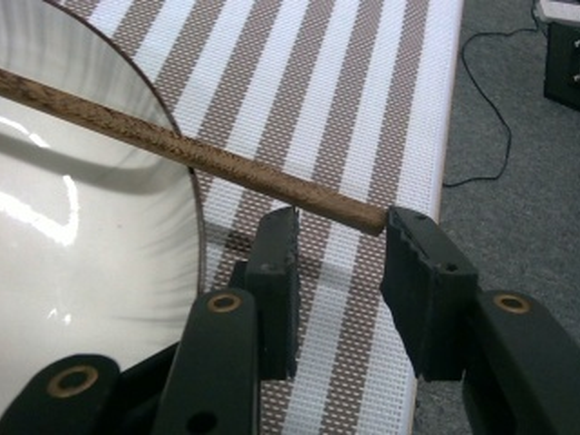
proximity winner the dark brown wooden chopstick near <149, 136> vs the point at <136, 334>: The dark brown wooden chopstick near <149, 136>
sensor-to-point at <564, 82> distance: 43 inches
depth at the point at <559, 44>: 45 inches
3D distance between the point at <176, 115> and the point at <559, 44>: 55 inches
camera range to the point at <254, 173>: 4 inches
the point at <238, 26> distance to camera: 7 inches
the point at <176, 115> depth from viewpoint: 6 inches
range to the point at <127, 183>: 5 inches
